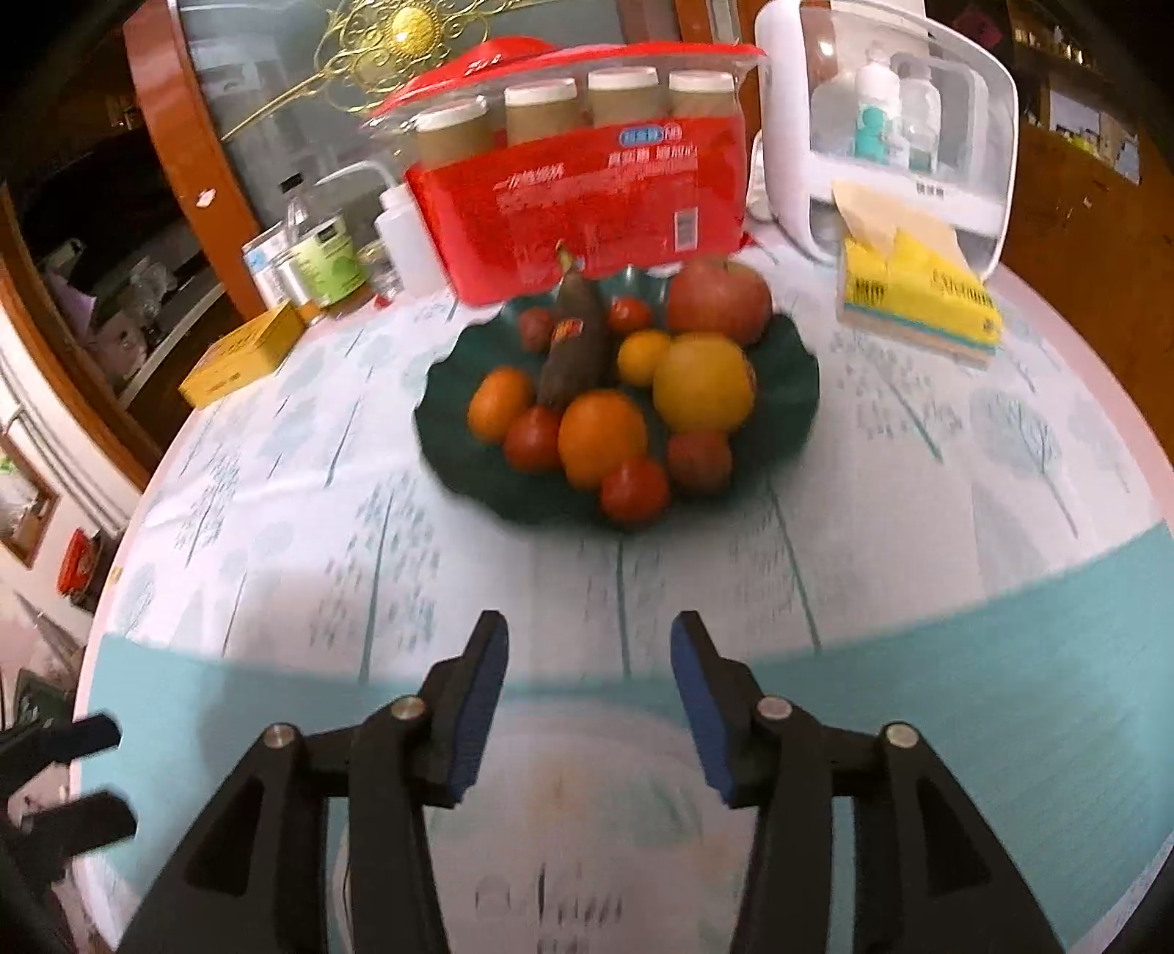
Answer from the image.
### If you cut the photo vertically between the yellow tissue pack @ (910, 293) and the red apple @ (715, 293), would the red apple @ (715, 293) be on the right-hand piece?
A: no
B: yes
A

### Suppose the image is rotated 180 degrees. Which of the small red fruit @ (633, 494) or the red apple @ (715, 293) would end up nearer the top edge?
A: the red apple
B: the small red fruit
B

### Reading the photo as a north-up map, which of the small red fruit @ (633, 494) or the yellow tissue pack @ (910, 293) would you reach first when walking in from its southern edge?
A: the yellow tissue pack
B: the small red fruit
B

